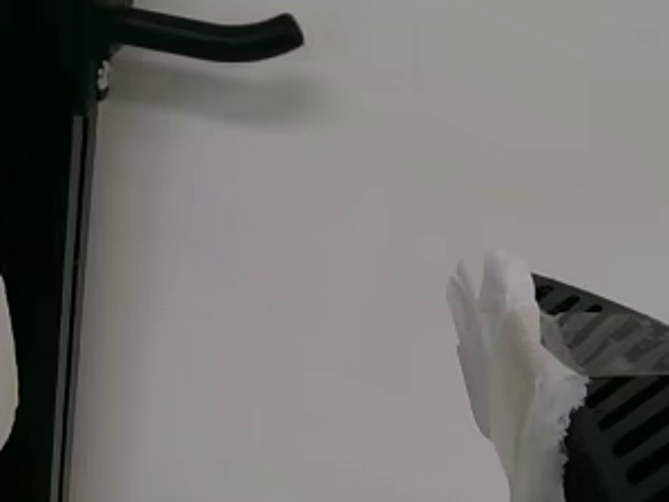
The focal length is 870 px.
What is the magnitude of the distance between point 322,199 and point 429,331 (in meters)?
0.087

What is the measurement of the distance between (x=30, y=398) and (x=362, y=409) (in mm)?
167

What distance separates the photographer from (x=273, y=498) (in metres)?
0.478

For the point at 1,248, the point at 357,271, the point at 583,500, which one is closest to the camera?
the point at 583,500

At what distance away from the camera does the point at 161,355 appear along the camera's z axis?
44.4 centimetres

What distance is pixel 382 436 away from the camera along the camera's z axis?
1.514ft

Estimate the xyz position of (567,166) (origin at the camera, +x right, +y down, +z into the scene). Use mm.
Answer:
(107, -38, 405)

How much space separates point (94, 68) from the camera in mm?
349

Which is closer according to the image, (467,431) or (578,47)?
(578,47)

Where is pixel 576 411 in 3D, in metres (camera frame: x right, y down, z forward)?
(0.027, 0.018, 0.096)

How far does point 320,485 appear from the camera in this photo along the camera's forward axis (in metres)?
0.474

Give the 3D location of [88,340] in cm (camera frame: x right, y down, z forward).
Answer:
(-12.7, 4.6, 44.3)

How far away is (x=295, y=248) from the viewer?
1.383 feet

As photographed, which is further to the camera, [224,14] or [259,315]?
[259,315]

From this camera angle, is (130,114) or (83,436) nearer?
(130,114)

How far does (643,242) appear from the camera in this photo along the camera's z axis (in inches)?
16.45

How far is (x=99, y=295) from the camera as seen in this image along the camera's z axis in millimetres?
432

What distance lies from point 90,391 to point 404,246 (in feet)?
0.600

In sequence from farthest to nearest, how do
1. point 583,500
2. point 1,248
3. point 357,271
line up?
1. point 357,271
2. point 1,248
3. point 583,500

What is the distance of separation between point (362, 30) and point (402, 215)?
8.7 centimetres

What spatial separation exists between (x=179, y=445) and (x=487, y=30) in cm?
26.3

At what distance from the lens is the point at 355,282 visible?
0.428 metres

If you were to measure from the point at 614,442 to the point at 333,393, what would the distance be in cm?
36.6
